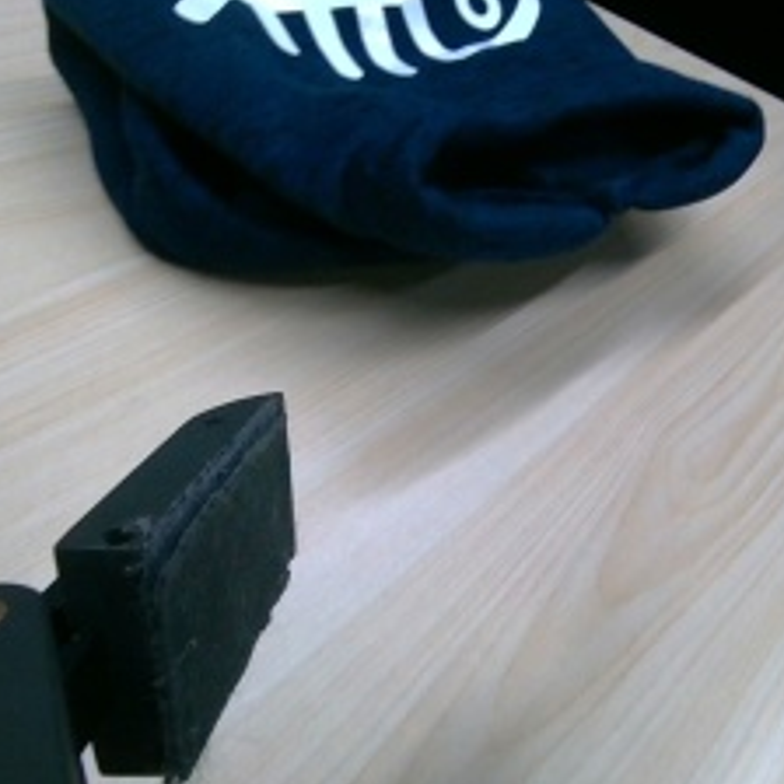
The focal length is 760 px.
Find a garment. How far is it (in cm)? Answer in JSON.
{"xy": [397, 117], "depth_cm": 19.4}
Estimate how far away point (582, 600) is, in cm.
17.4
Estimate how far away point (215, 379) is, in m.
0.19
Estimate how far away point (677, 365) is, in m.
0.24
